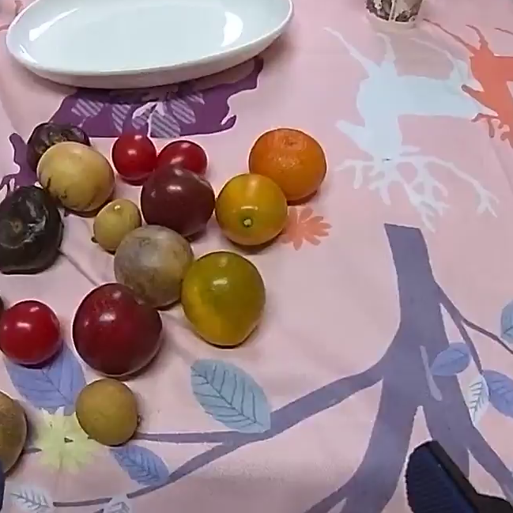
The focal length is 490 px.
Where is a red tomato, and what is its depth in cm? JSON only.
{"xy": [30, 337], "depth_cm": 21.8}
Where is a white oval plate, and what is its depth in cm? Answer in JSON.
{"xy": [153, 24], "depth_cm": 40.1}
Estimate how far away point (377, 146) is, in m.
0.306
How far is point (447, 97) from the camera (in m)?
0.330
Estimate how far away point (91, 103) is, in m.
0.338
